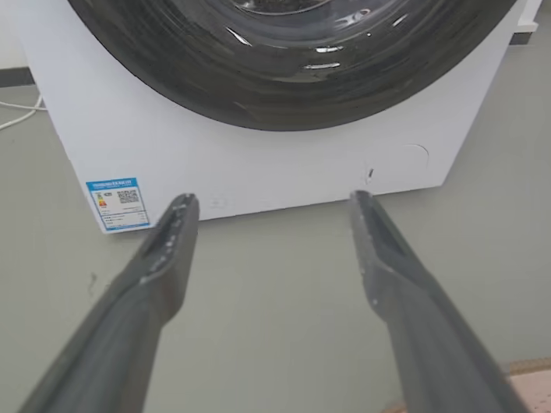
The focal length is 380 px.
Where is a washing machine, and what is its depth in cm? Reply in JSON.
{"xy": [266, 45], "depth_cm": 43.5}
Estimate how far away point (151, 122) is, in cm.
48.7
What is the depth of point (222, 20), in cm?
41.5
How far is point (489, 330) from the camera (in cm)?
54.5
